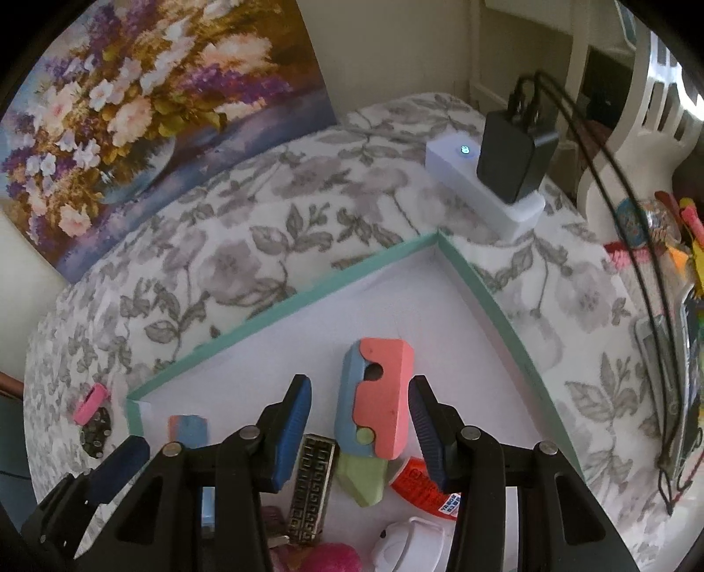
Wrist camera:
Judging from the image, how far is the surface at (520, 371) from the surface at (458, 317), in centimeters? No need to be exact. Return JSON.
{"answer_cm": 6}

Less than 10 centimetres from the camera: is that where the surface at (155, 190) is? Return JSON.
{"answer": false}

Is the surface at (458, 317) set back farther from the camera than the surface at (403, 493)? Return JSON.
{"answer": true}

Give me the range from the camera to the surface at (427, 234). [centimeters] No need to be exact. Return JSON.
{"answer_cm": 17}

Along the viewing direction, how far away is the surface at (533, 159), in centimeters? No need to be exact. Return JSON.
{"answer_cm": 12}

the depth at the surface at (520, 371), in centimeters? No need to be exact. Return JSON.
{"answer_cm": 14}

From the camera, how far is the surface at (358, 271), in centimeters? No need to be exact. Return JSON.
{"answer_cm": 17}

